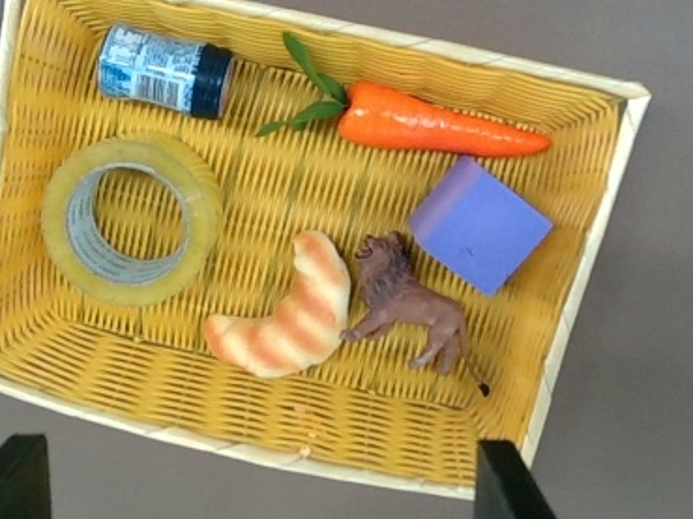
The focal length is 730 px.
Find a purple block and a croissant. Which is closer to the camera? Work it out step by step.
Purple block: at (472, 222), depth ≈ 44.9 cm
Croissant: at (272, 347), depth ≈ 50.0 cm
Compare the depths: 44.9 < 50.0
Closer to the camera: purple block
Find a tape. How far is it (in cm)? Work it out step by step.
Position in the image: (102, 272)
Edge pixels: (44, 220), (220, 220)
Apparent span = 220 - 44 = 176 px
Actual span ≈ 11.3 cm
Depth = focal length · actual span / apparent span = 730 · 11.3 / 176 = 46.9 cm
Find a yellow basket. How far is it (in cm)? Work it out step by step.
Position in the image: (360, 418)
Edge pixels: (243, 458), (332, 21)
Apparent span = √((332 - 243)² + (458 - 21)²) = 446 px
Actual span ≈ 28.8 cm
Depth = focal length · actual span / apparent span = 730 · 28.8 / 446 = 47.1 cm
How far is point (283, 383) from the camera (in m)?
0.53
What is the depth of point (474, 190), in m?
0.45
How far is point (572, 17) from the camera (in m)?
0.49
